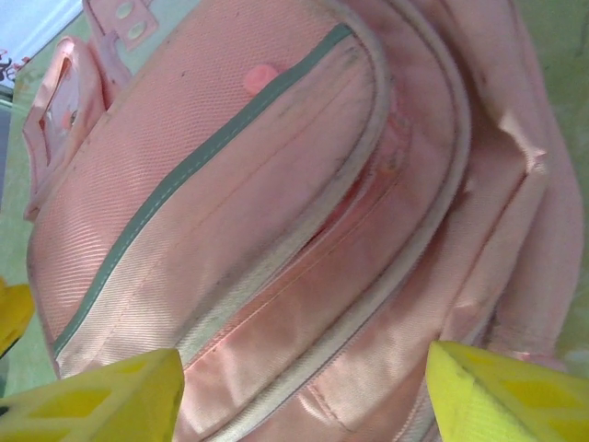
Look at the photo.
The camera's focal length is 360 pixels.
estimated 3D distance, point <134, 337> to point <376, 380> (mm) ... 102
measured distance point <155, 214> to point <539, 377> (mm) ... 140
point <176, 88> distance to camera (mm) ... 173
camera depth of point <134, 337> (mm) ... 152
